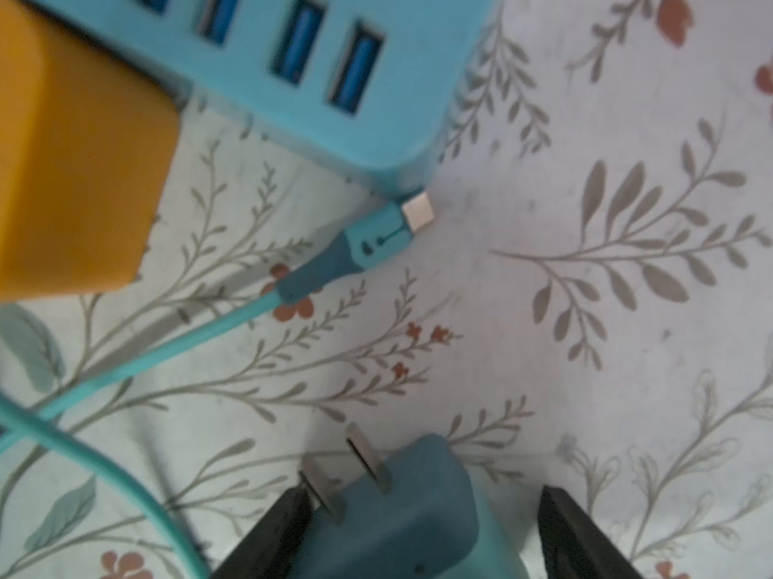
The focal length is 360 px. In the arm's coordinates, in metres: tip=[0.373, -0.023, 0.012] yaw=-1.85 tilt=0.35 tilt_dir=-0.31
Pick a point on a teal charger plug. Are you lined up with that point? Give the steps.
Teal charger plug: at (406, 552)
Where the gripper would land: (427, 510)
Offset right in the image ≈ -0.005 m
Offset up in the image ≈ 0.007 m, ignoring height (the point only appears below the landing spot because of the viewpoint)
Image right, in the arm's axes = (cos(yaw), sin(yaw)) = (cos(-1.85), sin(-1.85)) = (-0.276, -0.961)
Image up, in the arm's axes = (-sin(yaw), cos(yaw)) = (0.961, -0.276)
Move = offset right × image right + offset up × image up = -0.005 × (-0.276, -0.961) + 0.007 × (0.961, -0.276) = (0.008, 0.003) m
Target = tip + move = (0.373, -0.023) + (0.008, 0.003) = (0.381, -0.020) m
Length of the move = √(0.008² + 0.003²) = 0.009 m
Lined up (within 0.02 m)? 0.009 < 0.02, so yes
